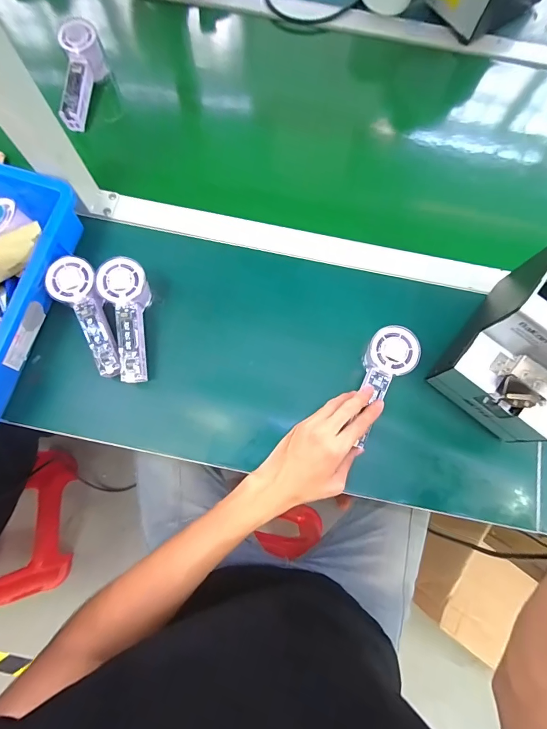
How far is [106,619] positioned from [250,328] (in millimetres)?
382

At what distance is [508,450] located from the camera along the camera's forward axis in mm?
462

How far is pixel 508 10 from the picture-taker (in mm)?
652

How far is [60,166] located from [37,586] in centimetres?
115.3

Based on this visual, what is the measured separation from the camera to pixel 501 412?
40.8 cm

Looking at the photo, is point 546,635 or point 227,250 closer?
point 546,635

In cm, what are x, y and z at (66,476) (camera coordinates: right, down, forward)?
(-61.3, 33.1, 107.9)

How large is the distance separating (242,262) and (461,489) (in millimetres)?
423

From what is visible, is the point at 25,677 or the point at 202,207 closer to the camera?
the point at 25,677

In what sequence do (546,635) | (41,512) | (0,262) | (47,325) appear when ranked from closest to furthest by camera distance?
(546,635)
(0,262)
(47,325)
(41,512)

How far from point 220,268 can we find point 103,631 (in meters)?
0.434

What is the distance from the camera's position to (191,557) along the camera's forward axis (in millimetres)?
375

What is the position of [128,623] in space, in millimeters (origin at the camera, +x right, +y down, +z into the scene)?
(-138, 247, 346)

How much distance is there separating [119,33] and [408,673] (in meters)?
1.884

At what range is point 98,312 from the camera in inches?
17.73

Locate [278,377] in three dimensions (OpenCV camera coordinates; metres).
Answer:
(0.009, 0.020, 0.574)

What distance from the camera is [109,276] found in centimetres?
43.8

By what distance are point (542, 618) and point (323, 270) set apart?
1.513 ft

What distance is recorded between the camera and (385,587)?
1.844ft

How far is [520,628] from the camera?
0.315 m

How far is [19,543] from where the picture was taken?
4.175 ft

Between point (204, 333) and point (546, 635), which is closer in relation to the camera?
point (546, 635)

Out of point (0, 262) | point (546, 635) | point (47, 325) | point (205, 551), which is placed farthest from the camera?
point (47, 325)
